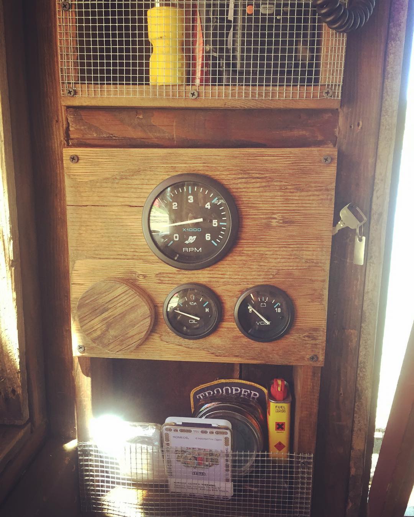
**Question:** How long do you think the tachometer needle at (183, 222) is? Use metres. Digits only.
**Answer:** 0.043

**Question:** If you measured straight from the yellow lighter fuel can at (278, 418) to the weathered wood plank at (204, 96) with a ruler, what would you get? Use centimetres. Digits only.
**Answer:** 35.1

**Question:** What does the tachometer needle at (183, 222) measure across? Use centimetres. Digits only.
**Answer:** 0.3

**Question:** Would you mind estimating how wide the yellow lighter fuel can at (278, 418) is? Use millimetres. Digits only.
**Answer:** 25

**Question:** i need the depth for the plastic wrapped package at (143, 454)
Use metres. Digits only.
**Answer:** 0.553

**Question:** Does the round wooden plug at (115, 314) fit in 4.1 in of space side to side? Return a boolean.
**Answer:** True

